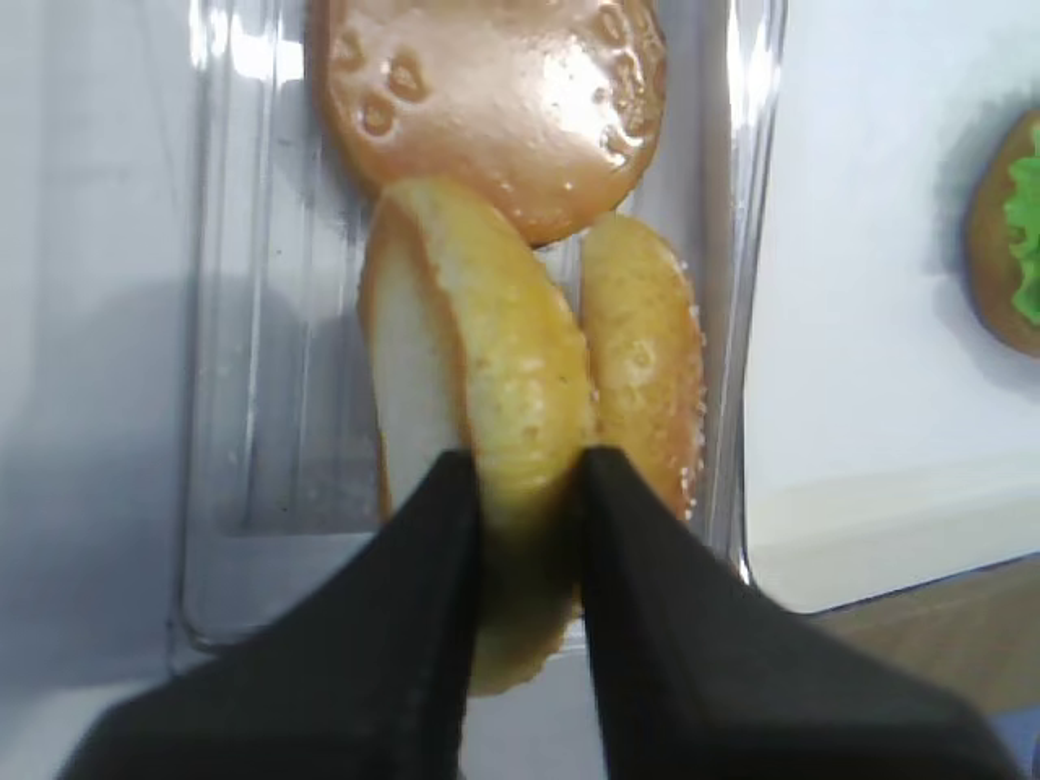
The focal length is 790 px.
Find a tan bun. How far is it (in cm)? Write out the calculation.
Position in the image: (528, 101)
Endpoints: (325, 122), (660, 122)
Span in the image = 660 − 325 = 335 px
True span ≈ 8.8 cm
Distance from the camera = focal length × true span ÷ span in the image = 790 × 8.8 ÷ 335 = 20.8 cm
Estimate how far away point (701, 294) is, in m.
0.23
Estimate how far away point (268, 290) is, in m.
0.21
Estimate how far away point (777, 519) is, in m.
0.27
